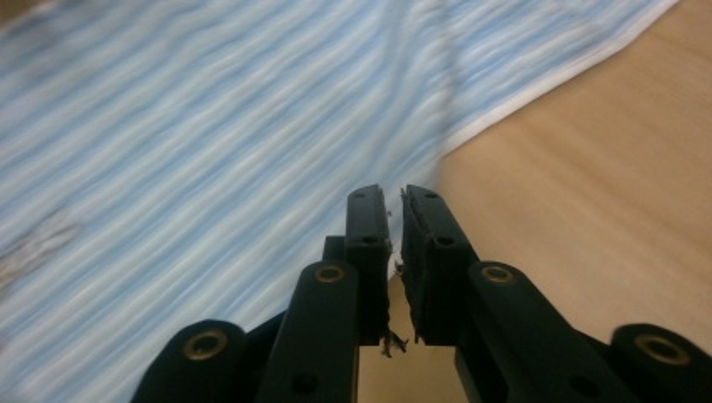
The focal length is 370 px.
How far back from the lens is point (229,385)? around 2 inches
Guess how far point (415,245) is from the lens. around 3 inches
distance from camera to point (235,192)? around 7 inches
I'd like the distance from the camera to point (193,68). around 8 inches
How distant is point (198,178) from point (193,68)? around 3 inches
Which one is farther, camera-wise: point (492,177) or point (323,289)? point (492,177)
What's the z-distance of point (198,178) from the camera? around 7 inches
